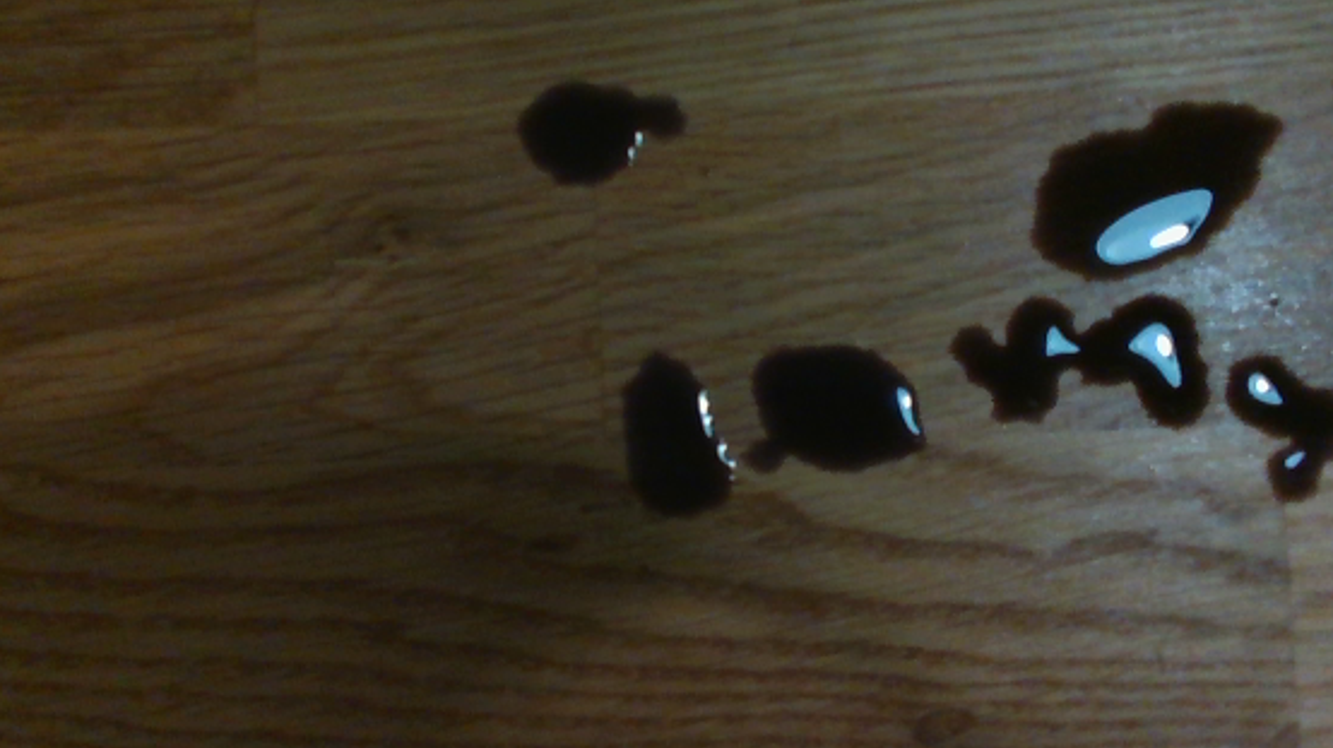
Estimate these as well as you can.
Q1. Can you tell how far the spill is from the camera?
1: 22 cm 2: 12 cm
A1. 1: 22 cm

